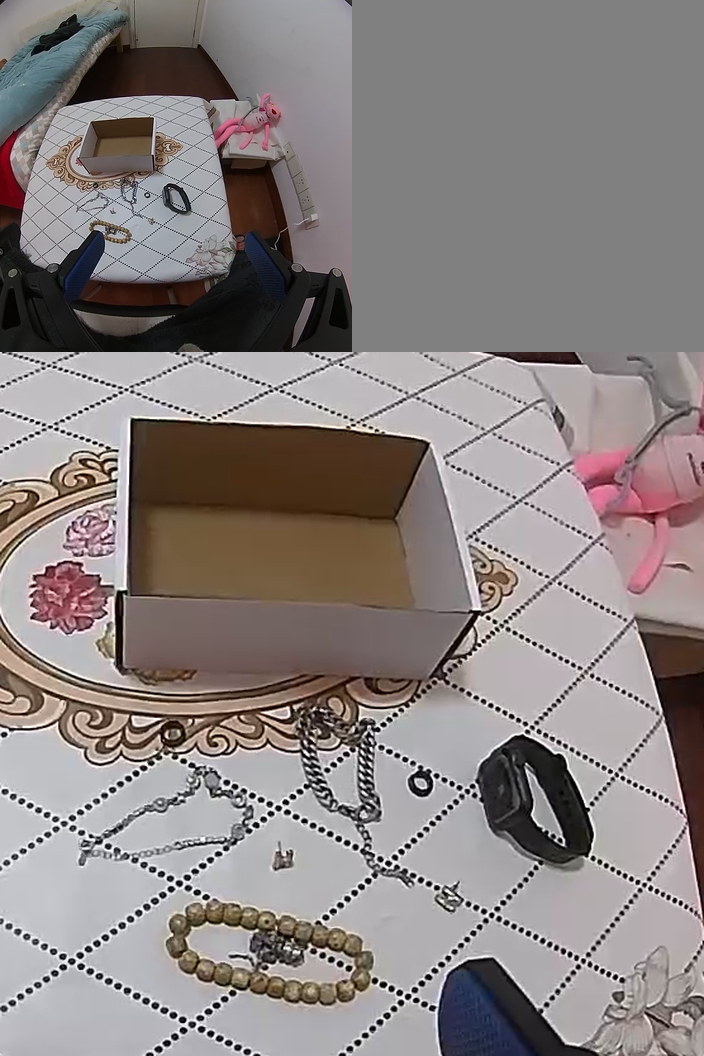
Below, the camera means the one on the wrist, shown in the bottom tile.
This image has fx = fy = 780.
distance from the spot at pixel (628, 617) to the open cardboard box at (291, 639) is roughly 26.1 cm
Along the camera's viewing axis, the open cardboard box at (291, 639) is 38.8 cm out.
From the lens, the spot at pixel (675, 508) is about 97.4 cm away.
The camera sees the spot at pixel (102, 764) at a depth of 37.2 cm.
